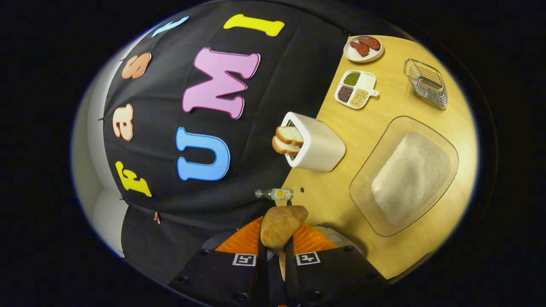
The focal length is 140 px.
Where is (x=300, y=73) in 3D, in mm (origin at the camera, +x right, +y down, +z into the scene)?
(129, -452, 532)

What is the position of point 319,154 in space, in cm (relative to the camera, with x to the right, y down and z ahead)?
(12.9, -0.8, 37.4)

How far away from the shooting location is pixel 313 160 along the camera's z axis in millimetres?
387

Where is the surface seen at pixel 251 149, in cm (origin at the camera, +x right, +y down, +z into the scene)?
(-10.9, -4.2, 67.2)

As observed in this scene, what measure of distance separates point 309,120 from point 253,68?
1.195 ft

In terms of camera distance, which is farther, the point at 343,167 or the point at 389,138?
the point at 343,167

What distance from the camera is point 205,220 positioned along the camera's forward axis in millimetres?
875

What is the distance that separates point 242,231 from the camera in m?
0.101

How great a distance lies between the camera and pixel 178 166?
24.28 inches

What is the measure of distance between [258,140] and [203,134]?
27.0 cm

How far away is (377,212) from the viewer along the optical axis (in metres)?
0.253

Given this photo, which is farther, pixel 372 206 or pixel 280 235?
pixel 372 206

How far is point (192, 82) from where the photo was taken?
0.440 metres

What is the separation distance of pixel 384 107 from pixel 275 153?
56.0 centimetres

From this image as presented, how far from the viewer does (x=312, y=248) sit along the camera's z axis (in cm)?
7.3

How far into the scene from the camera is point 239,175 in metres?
0.729

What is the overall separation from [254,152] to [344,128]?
441mm

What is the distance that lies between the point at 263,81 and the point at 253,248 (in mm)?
636

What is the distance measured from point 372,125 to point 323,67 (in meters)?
0.476

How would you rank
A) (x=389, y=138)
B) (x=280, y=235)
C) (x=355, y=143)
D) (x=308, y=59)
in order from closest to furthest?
(x=280, y=235)
(x=389, y=138)
(x=355, y=143)
(x=308, y=59)

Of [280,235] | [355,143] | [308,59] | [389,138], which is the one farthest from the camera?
[308,59]

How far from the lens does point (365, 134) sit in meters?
0.342

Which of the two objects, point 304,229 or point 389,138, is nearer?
point 304,229
